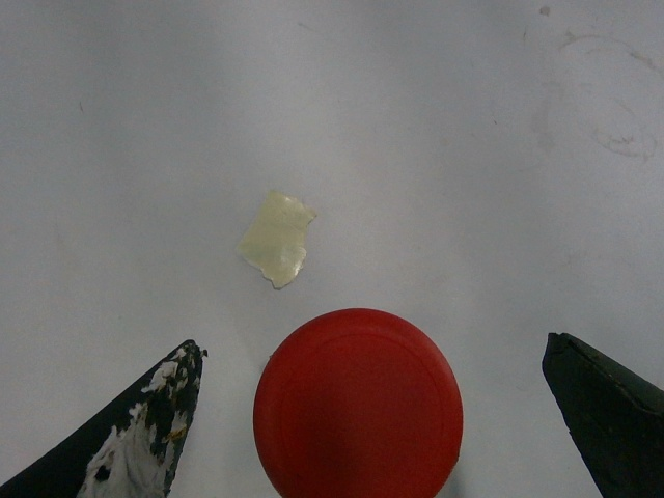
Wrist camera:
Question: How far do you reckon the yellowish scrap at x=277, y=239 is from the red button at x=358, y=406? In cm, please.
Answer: 8.9 cm

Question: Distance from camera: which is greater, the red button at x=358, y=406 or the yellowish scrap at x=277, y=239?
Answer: the yellowish scrap

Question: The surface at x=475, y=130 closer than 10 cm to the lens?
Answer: no

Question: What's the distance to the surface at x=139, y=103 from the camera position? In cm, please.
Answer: 15.9 cm

